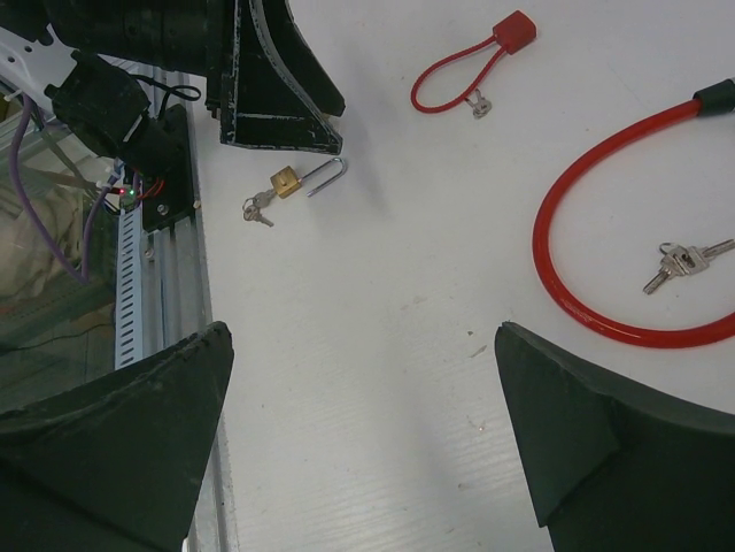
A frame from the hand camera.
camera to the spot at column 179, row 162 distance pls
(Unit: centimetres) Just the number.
56.4
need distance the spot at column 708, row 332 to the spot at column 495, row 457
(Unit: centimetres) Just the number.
16.3
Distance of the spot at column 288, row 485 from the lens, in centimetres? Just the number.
35.7
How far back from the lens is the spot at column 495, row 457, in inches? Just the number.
12.4
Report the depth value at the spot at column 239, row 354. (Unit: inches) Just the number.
16.7
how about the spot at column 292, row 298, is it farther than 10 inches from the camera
Yes.
